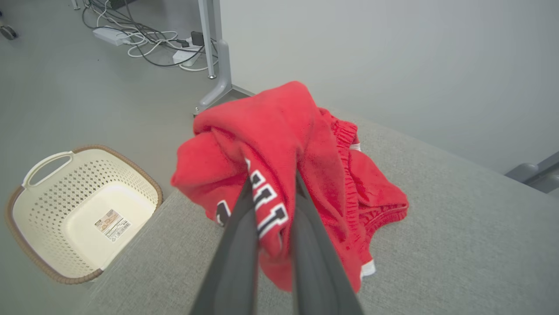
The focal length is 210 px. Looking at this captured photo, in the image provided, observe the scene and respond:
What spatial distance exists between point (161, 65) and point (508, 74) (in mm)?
1271

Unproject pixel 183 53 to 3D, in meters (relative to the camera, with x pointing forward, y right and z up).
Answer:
(1.117, -0.497, 0.524)

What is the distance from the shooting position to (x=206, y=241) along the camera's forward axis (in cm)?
22.2

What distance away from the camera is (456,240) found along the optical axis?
0.743 feet

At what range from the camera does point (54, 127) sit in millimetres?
807

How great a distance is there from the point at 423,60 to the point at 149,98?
99.5 cm

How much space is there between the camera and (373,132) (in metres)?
0.338

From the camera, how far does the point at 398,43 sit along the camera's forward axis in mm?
488

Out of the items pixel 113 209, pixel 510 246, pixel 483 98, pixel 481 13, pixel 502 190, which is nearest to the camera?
pixel 510 246

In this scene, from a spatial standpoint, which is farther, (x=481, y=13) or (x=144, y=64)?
(x=144, y=64)

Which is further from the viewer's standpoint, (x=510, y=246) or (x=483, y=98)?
(x=483, y=98)

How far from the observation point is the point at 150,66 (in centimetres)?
105.3

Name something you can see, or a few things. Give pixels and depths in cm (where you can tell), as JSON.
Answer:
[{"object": "basket", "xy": [52, 193], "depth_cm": 53.0}, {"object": "garment", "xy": [280, 127]}]

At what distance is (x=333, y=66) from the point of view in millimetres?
605

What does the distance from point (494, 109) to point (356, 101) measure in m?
0.321

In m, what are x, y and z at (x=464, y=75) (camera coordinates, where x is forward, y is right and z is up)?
(0.463, 0.422, 0.173)

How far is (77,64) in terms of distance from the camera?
41.22 inches

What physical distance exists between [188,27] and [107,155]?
107.0 cm
